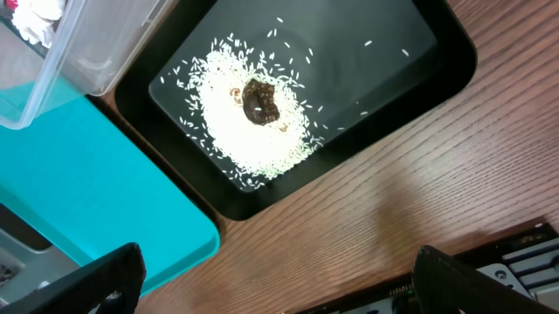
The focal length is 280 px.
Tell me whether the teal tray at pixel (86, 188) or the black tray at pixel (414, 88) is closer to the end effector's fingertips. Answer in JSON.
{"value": "black tray"}
